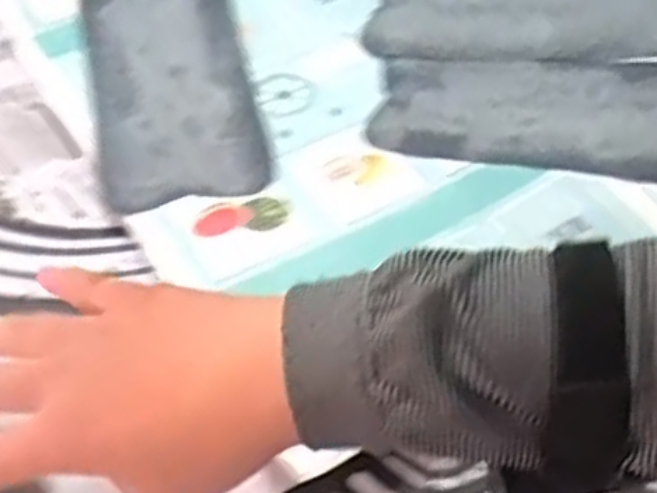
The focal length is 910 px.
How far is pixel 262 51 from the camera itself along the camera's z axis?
0.626m

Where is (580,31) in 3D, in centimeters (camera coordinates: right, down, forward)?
(17.0, -14.5, 60.1)

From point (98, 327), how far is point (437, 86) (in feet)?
0.972

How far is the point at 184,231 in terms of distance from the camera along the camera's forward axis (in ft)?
1.729

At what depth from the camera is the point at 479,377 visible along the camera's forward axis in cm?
29.6

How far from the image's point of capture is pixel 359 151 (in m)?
0.561

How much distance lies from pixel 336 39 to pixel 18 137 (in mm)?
208

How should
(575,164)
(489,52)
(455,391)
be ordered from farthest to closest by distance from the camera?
(489,52) > (575,164) > (455,391)

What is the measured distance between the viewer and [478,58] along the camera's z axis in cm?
59.6

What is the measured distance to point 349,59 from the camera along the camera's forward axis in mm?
617

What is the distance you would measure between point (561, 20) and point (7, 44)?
36.7cm

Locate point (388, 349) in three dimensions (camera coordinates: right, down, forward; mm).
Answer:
(21, 35, 304)

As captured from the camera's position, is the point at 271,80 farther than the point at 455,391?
Yes

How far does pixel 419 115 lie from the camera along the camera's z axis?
0.572 meters

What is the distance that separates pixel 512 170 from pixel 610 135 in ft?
0.219

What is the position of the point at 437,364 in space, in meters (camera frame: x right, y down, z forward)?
(0.037, 0.039, 0.299)

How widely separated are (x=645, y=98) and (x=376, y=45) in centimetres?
18.4

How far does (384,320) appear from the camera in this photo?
1.009 feet

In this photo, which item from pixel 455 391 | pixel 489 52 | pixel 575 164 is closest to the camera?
pixel 455 391

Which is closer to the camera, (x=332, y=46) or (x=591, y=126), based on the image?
(x=591, y=126)

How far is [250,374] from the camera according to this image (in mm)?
341

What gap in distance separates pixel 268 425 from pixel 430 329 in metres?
0.079

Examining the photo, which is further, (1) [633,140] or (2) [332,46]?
(2) [332,46]
